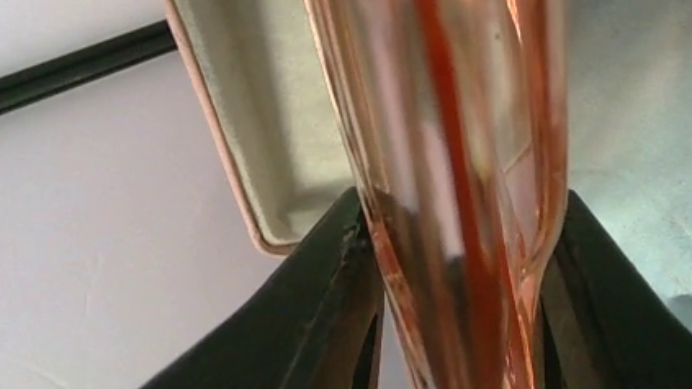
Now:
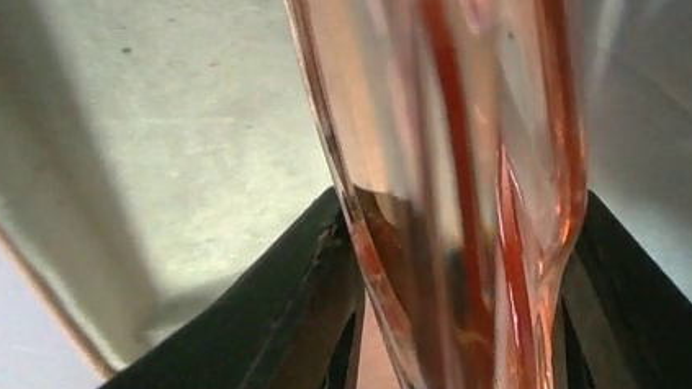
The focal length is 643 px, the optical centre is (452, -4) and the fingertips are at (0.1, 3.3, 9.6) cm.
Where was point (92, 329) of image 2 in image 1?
[256, 203]
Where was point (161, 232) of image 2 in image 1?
[307, 132]
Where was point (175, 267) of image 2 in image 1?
[314, 164]
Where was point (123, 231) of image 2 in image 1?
[279, 128]
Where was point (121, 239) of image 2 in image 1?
[277, 135]
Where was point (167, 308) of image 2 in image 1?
[302, 198]
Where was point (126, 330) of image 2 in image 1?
[274, 211]
